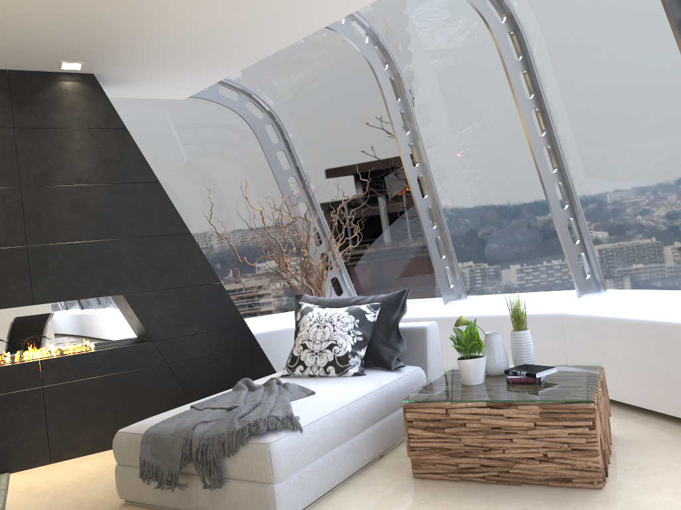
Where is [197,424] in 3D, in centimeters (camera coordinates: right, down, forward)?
(-73, 86, 299)

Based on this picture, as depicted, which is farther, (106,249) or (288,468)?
(106,249)

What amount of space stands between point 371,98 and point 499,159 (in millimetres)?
1356

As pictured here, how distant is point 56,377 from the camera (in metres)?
4.33

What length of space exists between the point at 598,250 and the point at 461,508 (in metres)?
2.68

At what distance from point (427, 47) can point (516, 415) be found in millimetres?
3219

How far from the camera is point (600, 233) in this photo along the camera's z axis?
4.53 m

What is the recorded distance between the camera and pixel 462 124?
5.02 m

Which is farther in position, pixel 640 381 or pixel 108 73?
pixel 108 73

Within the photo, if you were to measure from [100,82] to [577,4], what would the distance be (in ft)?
12.0

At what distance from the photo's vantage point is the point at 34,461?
13.9 ft

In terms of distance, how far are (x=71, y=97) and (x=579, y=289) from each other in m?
4.20

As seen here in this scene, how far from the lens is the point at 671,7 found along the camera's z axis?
9.66 ft

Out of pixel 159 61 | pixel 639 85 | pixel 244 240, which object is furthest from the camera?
pixel 244 240

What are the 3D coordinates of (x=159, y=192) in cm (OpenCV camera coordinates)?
(-147, -51, 477)

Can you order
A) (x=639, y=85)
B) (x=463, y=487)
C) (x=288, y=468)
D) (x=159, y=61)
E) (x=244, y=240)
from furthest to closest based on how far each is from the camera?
(x=244, y=240) → (x=159, y=61) → (x=639, y=85) → (x=463, y=487) → (x=288, y=468)

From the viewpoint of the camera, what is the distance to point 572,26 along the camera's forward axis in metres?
3.97

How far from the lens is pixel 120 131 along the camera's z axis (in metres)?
4.66

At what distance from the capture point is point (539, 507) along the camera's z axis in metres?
2.65

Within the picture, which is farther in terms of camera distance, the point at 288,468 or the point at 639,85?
the point at 639,85

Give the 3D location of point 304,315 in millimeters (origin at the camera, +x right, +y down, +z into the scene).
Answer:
(-255, 432, 4232)

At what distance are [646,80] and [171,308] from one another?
3747mm

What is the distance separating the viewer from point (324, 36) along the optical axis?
5.15 metres
